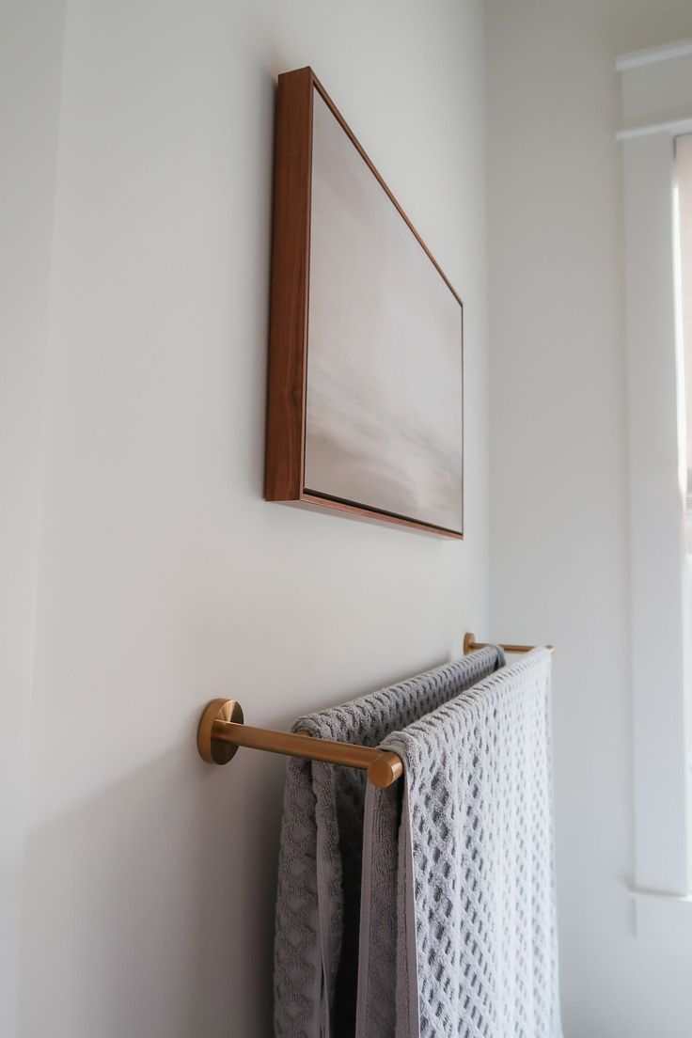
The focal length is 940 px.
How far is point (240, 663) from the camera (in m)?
0.814
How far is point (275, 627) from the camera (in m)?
0.872
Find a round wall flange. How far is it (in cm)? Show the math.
Location: (207, 730)
Edges: (210, 762), (224, 699)
Span in the image = sqrt((224 - 210)^2 + (762 - 699)^2) = 65 px
Physical span: about 5.3 cm
Depth = focal length * physical span / span in the image = 940 * 5.3 / 65 = 76.6 cm
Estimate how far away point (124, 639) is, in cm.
68.5
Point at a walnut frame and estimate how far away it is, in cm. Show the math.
Location: (298, 303)
Edges: (298, 70), (319, 507)
Span in the image = sqrt((319 - 298)^2 + (507 - 70)^2) = 438 px
Physical span: about 39.6 cm
Depth = focal length * physical span / span in the image = 940 * 39.6 / 438 = 85.0 cm
